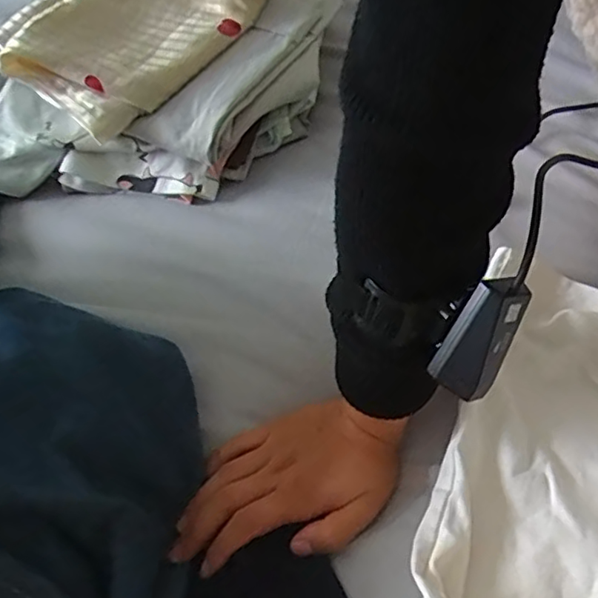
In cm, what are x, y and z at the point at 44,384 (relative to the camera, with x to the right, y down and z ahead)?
(-15.1, 5.0, 35.8)

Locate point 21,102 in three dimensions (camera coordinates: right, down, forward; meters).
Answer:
(-0.269, -0.192, 0.569)

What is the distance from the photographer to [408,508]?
0.384m

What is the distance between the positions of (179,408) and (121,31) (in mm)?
365

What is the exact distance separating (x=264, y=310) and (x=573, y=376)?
0.240 m

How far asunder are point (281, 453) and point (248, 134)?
30.2 cm

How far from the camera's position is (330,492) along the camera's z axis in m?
0.379

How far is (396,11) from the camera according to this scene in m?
0.254

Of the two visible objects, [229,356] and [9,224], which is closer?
[229,356]

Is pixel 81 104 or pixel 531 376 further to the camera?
pixel 81 104

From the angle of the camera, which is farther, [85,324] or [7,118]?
[7,118]

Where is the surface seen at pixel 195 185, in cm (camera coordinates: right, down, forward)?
(-9.5, -10.5, 53.4)

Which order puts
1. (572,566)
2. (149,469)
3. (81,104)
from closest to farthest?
(572,566), (149,469), (81,104)

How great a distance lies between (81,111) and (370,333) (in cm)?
34.9

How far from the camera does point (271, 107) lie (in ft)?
1.787

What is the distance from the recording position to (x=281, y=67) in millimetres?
540

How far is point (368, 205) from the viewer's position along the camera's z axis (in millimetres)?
307

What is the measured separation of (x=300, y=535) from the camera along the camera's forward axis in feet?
1.222

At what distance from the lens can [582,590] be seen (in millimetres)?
315

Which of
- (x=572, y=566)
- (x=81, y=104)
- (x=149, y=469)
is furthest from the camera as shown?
(x=81, y=104)

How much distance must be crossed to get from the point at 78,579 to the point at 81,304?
222 millimetres

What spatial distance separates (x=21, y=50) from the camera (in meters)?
0.507

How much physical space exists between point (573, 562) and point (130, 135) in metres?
0.480
